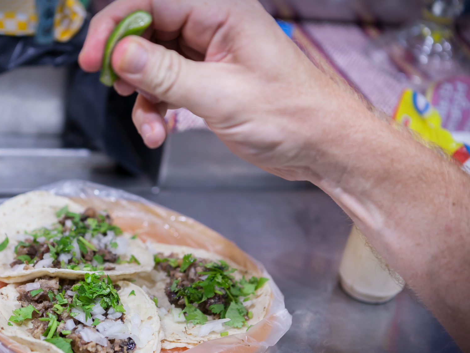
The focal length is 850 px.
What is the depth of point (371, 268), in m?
0.63
